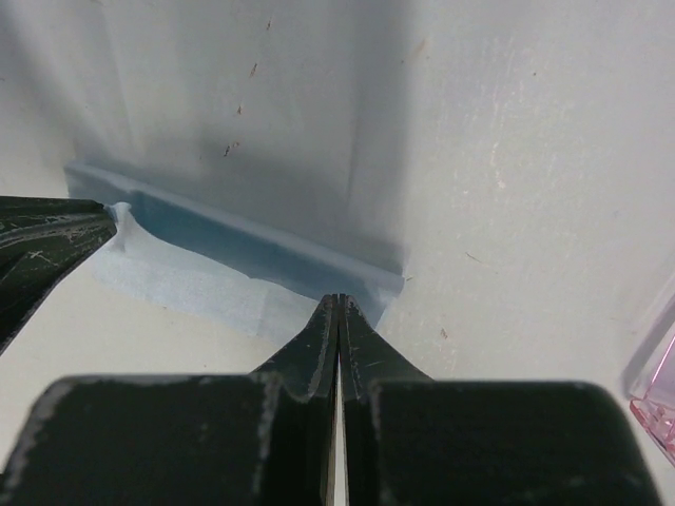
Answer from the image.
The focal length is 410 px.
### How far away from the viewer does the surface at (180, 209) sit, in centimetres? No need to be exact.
17 cm

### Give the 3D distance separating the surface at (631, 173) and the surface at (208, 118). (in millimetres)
147 mm

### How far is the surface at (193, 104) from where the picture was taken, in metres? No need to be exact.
0.15 m

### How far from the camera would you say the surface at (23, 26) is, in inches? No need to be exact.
6 in

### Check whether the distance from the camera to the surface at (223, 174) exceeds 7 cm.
Yes

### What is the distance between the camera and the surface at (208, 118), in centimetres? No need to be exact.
15 cm

